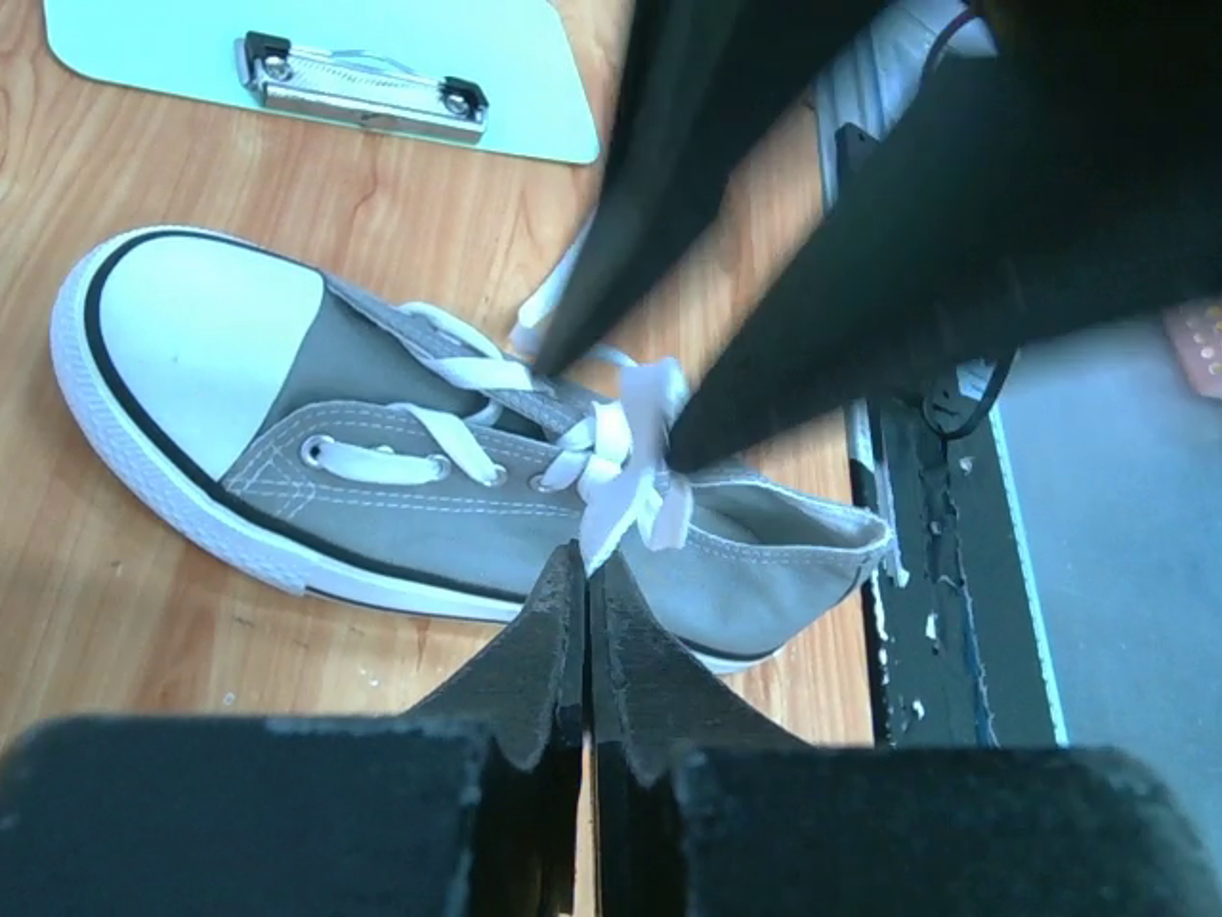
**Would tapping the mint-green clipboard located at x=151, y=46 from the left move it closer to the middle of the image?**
Yes.

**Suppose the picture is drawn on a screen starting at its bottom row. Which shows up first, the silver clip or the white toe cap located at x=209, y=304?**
The white toe cap.

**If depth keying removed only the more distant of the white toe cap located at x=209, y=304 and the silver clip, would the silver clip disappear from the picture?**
Yes.

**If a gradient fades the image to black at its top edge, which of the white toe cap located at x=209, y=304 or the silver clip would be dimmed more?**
The silver clip.

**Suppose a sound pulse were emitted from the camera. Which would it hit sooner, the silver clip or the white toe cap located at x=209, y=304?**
The white toe cap.

